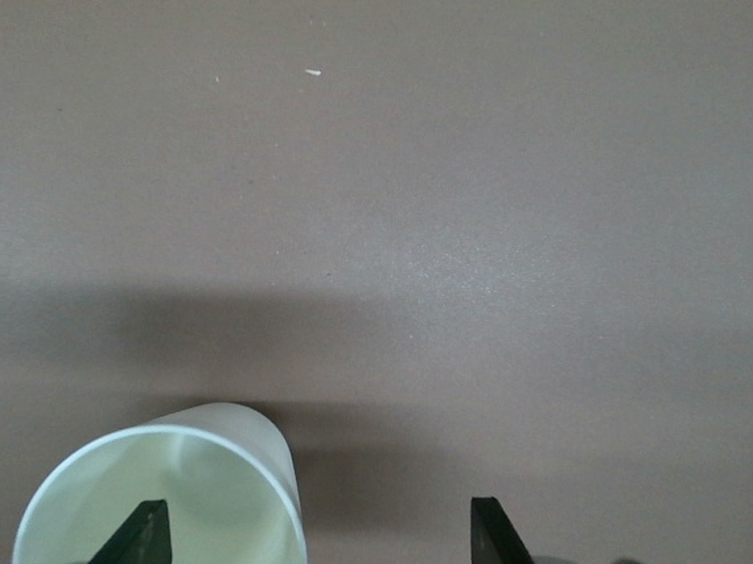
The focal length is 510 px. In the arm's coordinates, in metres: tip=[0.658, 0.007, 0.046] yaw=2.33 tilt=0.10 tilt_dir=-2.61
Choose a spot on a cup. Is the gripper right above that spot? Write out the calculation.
Cup: pixel (215, 458)
Going straight down, the gripper lands at: (323, 461)
Error right in the picture ≈ -0.044 m
Error up in the picture ≈ 0.002 m
Picture right, in the arm's axes = (cos(yaw), sin(yaw)) = (cos(2.33), sin(2.33)) = (-0.688, 0.725)
Picture up, in the arm's axes = (-sin(yaw), cos(yaw)) = (-0.725, -0.688)
Move = error right × picture right + error up × picture up = -0.044 × (-0.688, 0.725) + 0.002 × (-0.725, -0.688) = (0.029, -0.033) m
Target = tip + move = (0.658, 0.007) + (0.029, -0.033) = (0.687, -0.026) m
Distance to move = √(0.029² + (-0.033)²) = 0.044 m
Lined up (within 0.02 m)? 0.044 ≥ 0.02, so no
